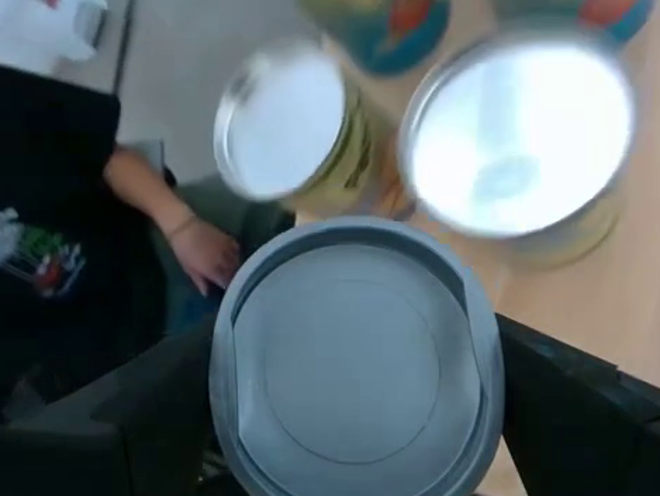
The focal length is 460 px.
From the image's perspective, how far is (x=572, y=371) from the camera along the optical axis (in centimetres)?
7.6

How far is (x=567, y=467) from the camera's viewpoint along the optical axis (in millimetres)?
75

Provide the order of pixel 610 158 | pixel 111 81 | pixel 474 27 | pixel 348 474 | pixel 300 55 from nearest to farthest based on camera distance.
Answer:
1. pixel 348 474
2. pixel 610 158
3. pixel 300 55
4. pixel 474 27
5. pixel 111 81

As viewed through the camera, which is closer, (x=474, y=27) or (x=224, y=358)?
(x=224, y=358)

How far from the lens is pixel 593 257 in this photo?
33.6 cm

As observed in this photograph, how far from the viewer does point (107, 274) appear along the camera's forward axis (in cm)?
63.1

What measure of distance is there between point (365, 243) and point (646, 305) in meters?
0.30

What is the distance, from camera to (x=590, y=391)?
0.07m

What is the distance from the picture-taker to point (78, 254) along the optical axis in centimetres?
60.1

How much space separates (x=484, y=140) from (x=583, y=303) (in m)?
0.18

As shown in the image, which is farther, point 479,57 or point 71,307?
point 71,307

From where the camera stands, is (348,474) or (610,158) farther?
(610,158)

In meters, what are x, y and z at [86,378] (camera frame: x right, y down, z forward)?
(-0.318, 0.170, 0.580)

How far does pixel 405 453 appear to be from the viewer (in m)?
0.09

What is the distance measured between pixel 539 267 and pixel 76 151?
0.59 m

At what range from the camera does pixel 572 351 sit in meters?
0.08

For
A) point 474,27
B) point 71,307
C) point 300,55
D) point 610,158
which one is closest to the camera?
point 610,158

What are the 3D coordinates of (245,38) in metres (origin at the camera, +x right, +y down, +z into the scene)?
(-0.307, -0.758, 1.644)

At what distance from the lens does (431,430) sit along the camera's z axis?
0.09 meters

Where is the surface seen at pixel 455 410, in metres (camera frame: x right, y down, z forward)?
(0.025, 0.033, 0.093)

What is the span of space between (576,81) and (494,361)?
0.17m

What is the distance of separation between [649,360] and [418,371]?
29.7cm

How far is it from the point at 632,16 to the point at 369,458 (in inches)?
14.65
